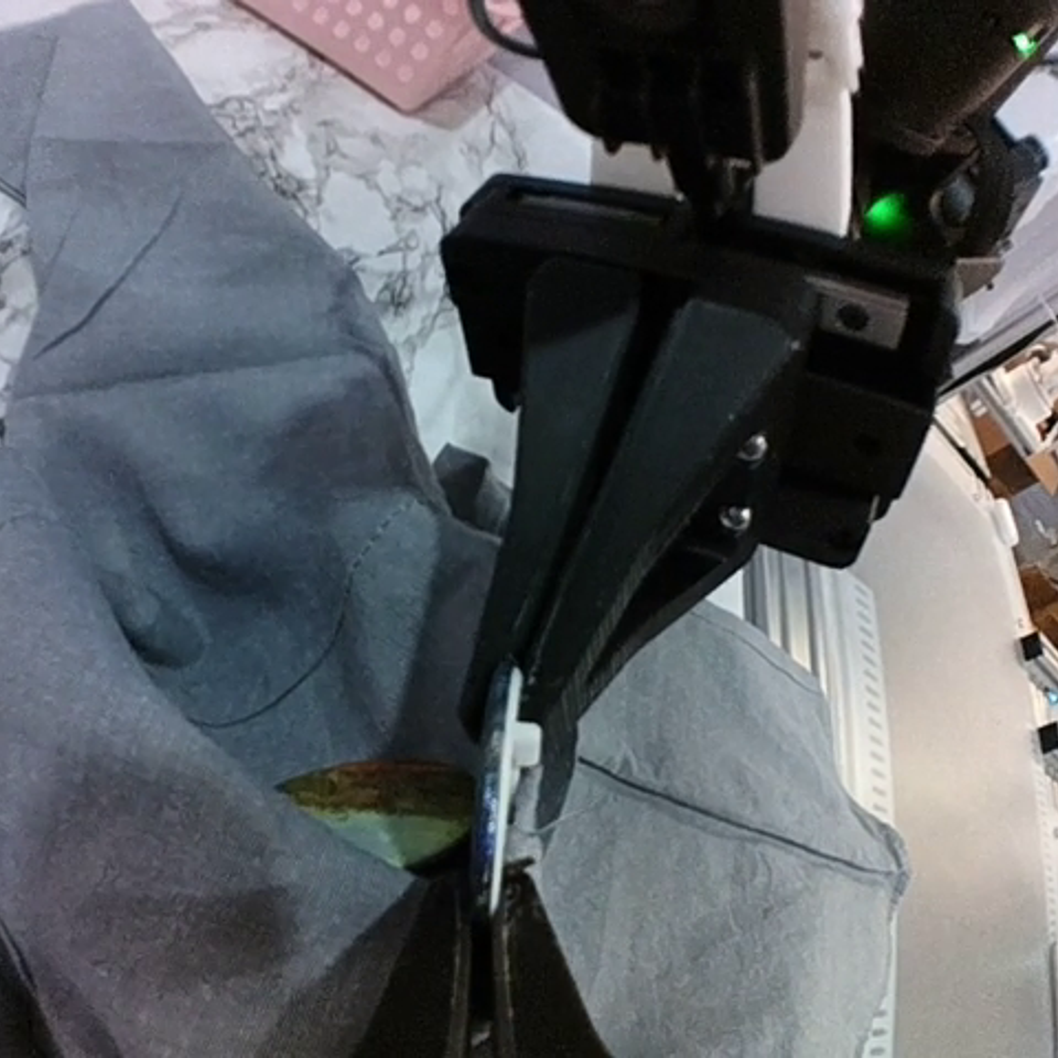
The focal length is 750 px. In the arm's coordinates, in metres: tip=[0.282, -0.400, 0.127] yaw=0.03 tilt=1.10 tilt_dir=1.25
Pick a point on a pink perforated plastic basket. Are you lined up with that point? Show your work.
Pink perforated plastic basket: at (400, 45)
Spot straight below the gripper: (240, 907)
Gap right in the image ≈ -0.007 m (measured in the arm's xy plane; from this camera angle, the point appears right of the landing spot)
Gap up in the image ≈ 0.394 m
Image right, in the arm's axes = (cos(yaw), sin(yaw)) = (cos(0.03), sin(0.03)) = (1.000, 0.030)
Image up, in the arm's axes = (-sin(yaw), cos(yaw)) = (-0.030, 1.000)
Move = gap right × image right + gap up × image up = -0.007 × (1.000, 0.030) + 0.394 × (-0.030, 1.000) = (-0.019, 0.394) m
Target = tip + move = (0.282, -0.400) + (-0.019, 0.394) = (0.263, -0.006) m
Distance to move = √((-0.019)² + 0.394²) = 0.394 m
Lined up (within 0.02 m)? 0.394 ≥ 0.02, so no
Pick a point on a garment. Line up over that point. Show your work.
Garment: at (203, 589)
Spot straight below the gripper: (240, 907)
Gap right in the image ≈ -0.027 m
Gap up in the image ≈ 0.076 m
Image right, in the arm's axes = (cos(yaw), sin(yaw)) = (cos(0.03), sin(0.03)) = (1.000, 0.030)
Image up, in the arm's axes = (-sin(yaw), cos(yaw)) = (-0.030, 1.000)
Move = gap right × image right + gap up × image up = -0.027 × (1.000, 0.030) + 0.076 × (-0.030, 1.000) = (-0.029, 0.075) m
Target = tip + move = (0.282, -0.400) + (-0.029, 0.075) = (0.253, -0.325) m
Distance to move = √((-0.029)² + 0.075²) = 0.080 m
Already lined up (within 0.02 m)? 0.080 ≥ 0.02, so no
